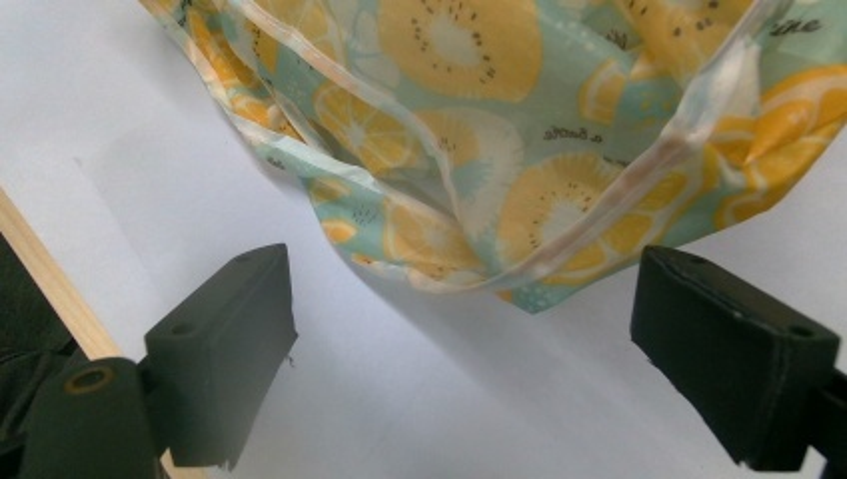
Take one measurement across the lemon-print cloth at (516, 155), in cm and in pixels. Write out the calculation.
Real span ~ 18.2 cm
Endpoints: (258, 155), (820, 155)
Span in the image = 820 - 258 = 562 px
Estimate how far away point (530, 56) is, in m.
0.107
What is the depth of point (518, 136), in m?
0.123
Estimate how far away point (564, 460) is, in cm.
16.7
